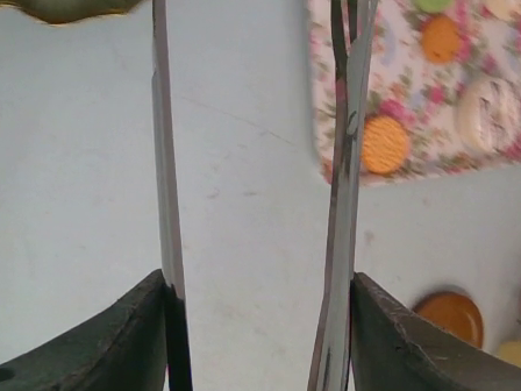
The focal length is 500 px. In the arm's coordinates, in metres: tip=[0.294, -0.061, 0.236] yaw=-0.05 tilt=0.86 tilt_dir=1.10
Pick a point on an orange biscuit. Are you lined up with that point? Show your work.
Orange biscuit: pixel (384, 136)
Going straight down, the gripper lands at: (127, 213)
Gap right in the image ≈ 0.213 m
Gap up in the image ≈ 0.057 m
Image right, in the arm's axes = (cos(yaw), sin(yaw)) = (cos(-0.05), sin(-0.05)) = (0.999, -0.050)
Image up, in the arm's axes = (-sin(yaw), cos(yaw)) = (0.050, 0.999)
Move = gap right * image right + gap up * image up = 0.213 * (0.999, -0.050) + 0.057 * (0.050, 0.999) = (0.216, 0.046) m
Target = tip + move = (0.294, -0.061) + (0.216, 0.046) = (0.510, -0.015) m
Length of the move = sqrt(0.216^2 + 0.046^2) = 0.221 m
Lined up (within 0.02 m)? 0.221 >= 0.02, so no
